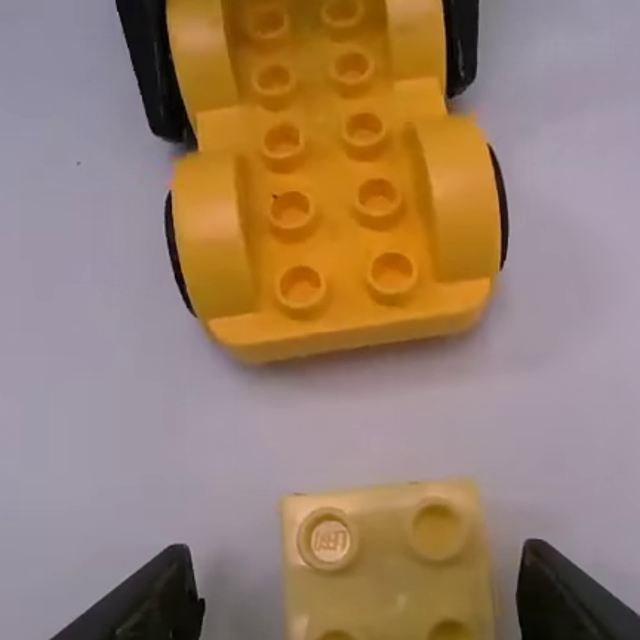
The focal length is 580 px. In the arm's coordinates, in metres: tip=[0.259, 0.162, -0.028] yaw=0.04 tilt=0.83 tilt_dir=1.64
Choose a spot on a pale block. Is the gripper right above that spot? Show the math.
Pale block: pixel (385, 571)
Spot straight below the gripper: (358, 575)
Offset right in the picture ≈ 0.004 m
Offset up in the picture ≈ 0.001 m
Picture right, in the arm's axes = (cos(yaw), sin(yaw)) = (cos(0.04), sin(0.04)) = (0.999, 0.040)
Picture up, in the arm's axes = (-sin(yaw), cos(yaw)) = (-0.040, 0.999)
Move = offset right × picture right + offset up × picture up = 0.004 × (0.999, 0.040) + 0.001 × (-0.040, 0.999) = (0.004, 0.001) m
Goal = tip + move = (0.259, 0.162) + (0.004, 0.001) = (0.263, 0.163) m
Length of the move = √(0.004² + 0.001²) = 0.004 m
Lined up (within 0.02 m)? 0.004 < 0.02, so yes
